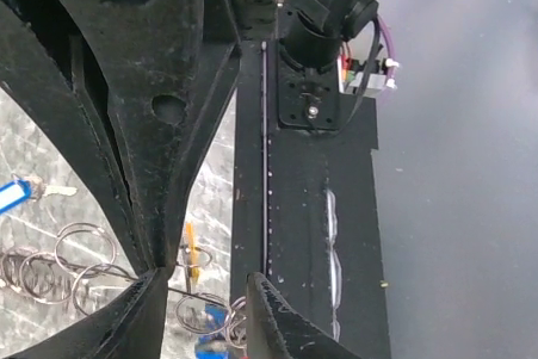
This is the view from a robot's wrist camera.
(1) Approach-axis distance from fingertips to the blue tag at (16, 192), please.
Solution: roughly 22.1 cm
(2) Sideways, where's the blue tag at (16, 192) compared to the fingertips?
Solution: left: 19.3 cm
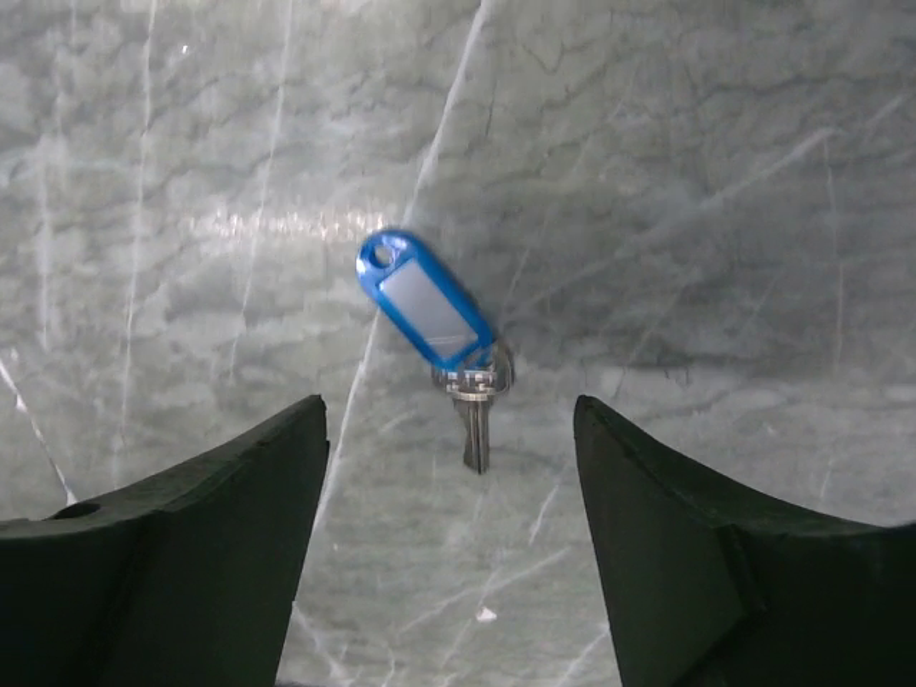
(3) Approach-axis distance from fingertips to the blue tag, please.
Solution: roughly 3.3 cm
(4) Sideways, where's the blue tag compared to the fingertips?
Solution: left: 1.3 cm
